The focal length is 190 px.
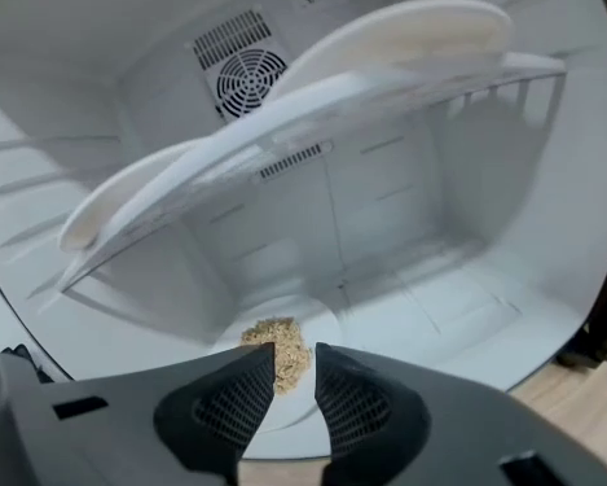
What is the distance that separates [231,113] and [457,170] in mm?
259

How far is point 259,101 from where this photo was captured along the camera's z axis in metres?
0.183

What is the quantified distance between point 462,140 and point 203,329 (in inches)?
14.24

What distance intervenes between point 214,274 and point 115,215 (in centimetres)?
21.9

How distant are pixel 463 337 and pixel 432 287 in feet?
0.204

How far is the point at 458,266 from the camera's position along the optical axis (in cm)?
17.7

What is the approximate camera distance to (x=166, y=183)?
5.9cm

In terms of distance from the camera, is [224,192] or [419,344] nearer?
[419,344]

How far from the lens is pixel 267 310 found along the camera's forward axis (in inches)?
9.96

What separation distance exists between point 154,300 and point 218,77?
0.826 ft

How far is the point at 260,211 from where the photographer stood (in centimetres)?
24.0

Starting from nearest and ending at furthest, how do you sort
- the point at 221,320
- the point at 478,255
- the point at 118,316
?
1. the point at 118,316
2. the point at 478,255
3. the point at 221,320

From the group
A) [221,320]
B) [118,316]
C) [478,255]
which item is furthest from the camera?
[221,320]

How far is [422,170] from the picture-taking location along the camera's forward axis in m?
0.219

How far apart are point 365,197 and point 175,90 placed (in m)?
0.268

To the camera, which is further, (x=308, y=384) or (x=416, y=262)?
(x=416, y=262)

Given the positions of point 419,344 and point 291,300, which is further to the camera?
point 291,300

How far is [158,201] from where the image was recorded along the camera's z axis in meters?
0.063

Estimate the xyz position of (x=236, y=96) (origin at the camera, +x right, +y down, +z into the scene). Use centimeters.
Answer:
(-7.1, -15.9, 17.8)

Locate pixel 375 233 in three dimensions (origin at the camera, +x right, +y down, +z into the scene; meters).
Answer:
(0.096, -0.012, 0.252)

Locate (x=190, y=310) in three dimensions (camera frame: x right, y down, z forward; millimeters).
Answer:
(-138, 82, 212)

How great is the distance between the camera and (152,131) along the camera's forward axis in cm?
18.9

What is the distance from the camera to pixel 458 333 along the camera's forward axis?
0.123 meters
